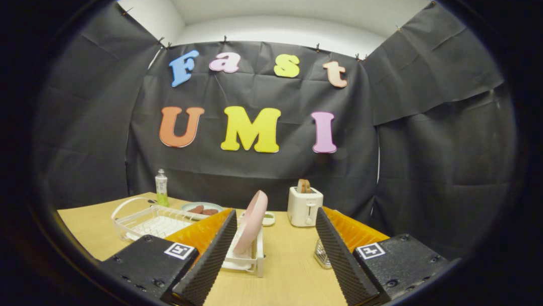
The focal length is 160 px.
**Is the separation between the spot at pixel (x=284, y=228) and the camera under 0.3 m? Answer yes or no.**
no

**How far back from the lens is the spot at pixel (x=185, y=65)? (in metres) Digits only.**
0.91

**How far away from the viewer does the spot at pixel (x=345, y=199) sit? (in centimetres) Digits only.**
98

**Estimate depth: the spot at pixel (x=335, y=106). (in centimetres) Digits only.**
102

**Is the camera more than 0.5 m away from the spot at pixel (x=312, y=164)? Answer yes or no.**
yes

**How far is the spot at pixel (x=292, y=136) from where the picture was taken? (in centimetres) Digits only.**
99

